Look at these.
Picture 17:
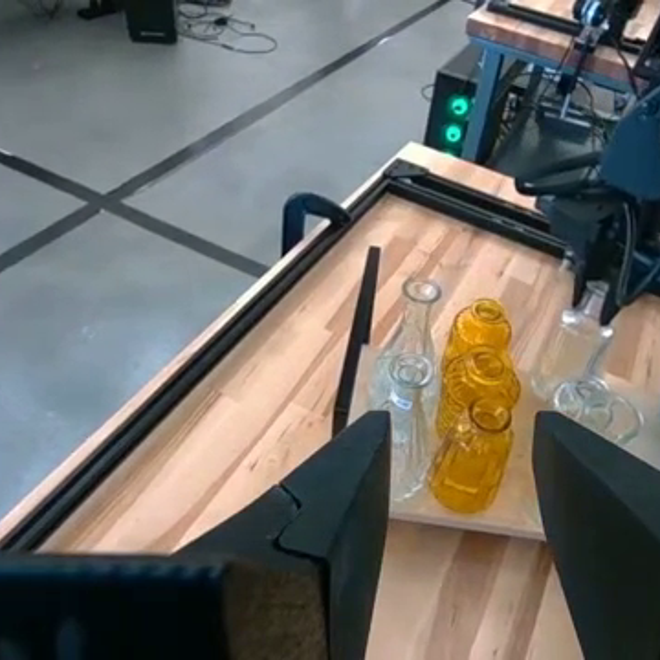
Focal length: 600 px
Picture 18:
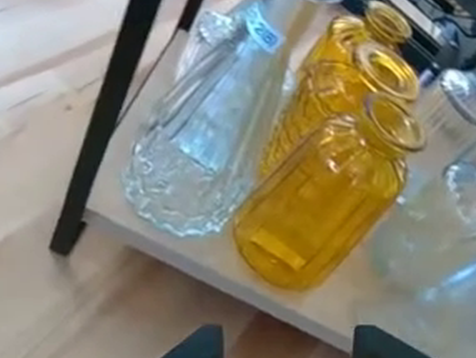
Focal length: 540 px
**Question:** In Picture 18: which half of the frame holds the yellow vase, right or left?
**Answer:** Right

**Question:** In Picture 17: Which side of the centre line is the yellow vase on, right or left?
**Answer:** Right

